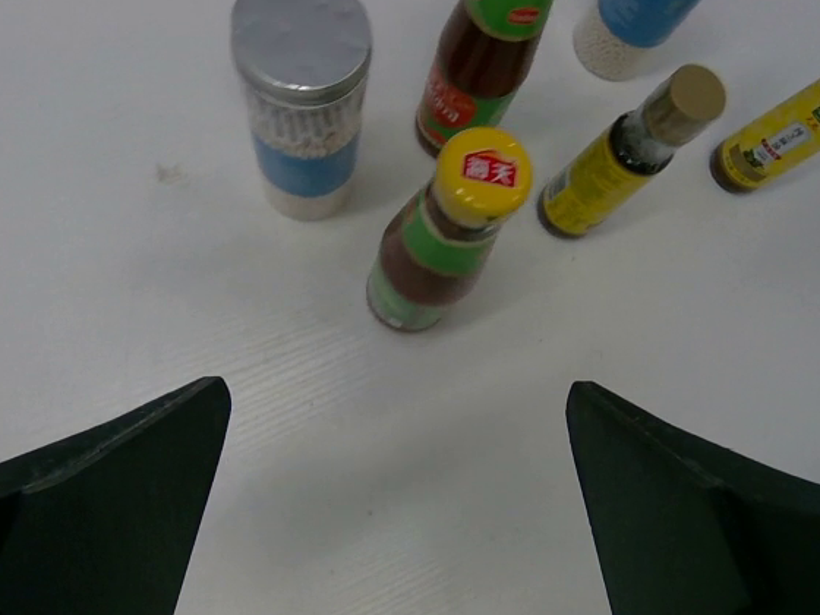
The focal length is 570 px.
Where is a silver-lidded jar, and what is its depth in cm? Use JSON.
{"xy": [303, 133], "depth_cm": 26.0}
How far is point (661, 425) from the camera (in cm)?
10.9
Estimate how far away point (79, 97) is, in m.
0.359
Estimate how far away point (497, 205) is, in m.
0.189
